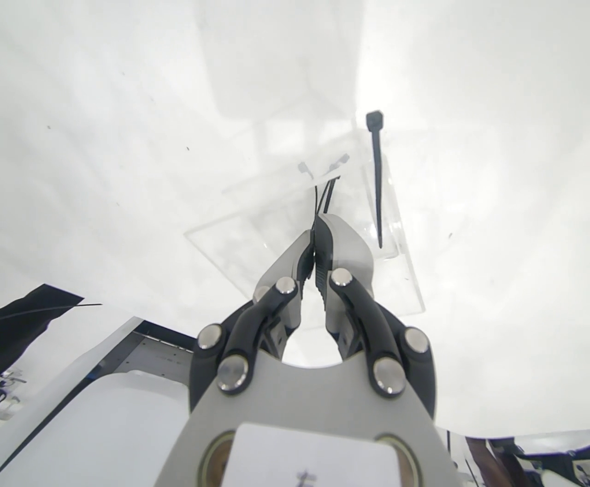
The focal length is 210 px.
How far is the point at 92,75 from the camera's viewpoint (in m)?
0.10

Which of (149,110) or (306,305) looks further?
(306,305)

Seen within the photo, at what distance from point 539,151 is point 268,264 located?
17.2 cm

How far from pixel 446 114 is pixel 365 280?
8.5 cm

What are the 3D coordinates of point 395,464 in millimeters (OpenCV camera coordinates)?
(20, 58, 50)

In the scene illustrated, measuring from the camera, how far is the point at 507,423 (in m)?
0.32

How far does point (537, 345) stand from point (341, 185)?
250 mm

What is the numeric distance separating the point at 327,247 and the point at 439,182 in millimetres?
73

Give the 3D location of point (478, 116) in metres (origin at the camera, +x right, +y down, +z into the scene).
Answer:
(0.076, -0.051, 0.095)

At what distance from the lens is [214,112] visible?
0.336 feet

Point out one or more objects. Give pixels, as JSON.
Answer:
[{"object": "thin black zip tie", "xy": [330, 193]}, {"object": "clear plastic tray", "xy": [406, 286]}]

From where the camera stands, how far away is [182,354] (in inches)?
22.33

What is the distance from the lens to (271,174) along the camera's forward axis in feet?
0.39

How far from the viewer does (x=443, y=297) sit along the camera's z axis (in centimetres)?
16.7

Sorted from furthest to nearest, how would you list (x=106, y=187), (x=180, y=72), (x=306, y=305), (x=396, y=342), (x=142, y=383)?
(x=142, y=383) → (x=306, y=305) → (x=106, y=187) → (x=180, y=72) → (x=396, y=342)

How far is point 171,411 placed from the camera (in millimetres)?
262

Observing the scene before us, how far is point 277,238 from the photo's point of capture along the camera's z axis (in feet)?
0.48

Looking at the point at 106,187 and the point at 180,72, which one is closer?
the point at 180,72
